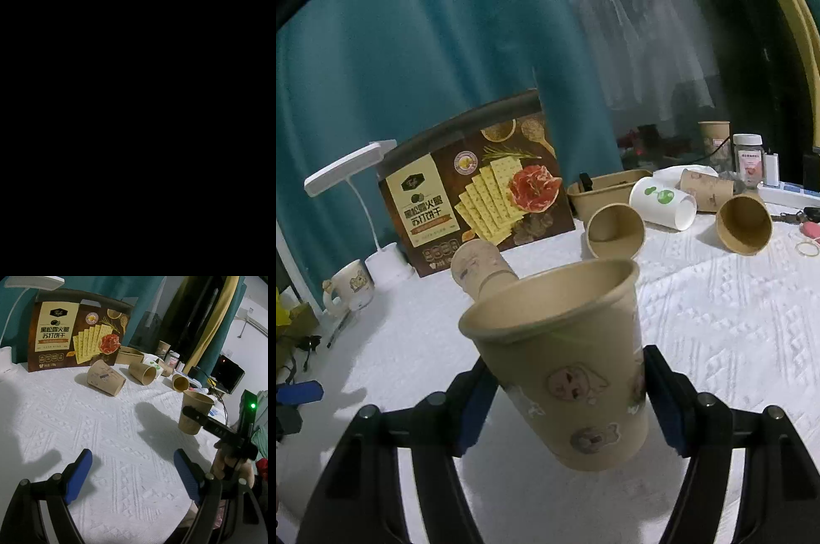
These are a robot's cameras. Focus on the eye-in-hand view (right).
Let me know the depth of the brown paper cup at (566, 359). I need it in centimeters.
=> 7 cm
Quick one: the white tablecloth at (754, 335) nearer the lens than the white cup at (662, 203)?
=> Yes
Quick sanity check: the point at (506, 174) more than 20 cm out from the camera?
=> Yes
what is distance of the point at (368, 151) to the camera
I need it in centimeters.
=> 31 cm
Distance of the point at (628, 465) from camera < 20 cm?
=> Yes
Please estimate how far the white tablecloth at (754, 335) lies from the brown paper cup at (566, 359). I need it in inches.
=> 7 in
